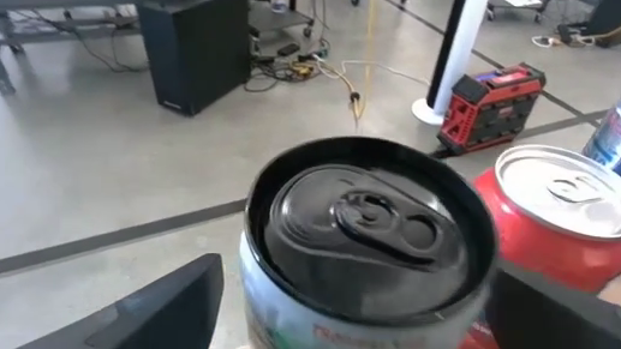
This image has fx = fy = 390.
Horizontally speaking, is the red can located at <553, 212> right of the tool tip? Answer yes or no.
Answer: yes
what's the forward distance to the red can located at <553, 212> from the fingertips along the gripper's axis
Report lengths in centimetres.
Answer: about 3.5 cm
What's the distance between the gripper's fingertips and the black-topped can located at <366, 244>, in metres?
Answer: about 0.020 m
